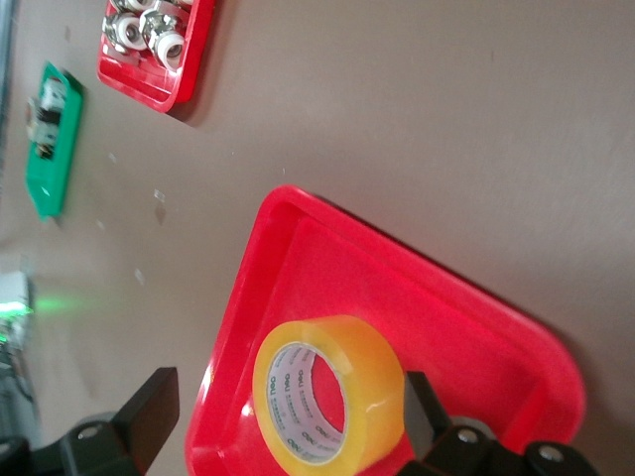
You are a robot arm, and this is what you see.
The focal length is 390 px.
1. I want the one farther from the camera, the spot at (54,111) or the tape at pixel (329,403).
spot at (54,111)
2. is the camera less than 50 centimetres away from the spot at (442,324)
Yes.
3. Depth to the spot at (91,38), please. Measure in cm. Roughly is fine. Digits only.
79
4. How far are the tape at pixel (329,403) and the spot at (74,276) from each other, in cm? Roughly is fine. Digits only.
72
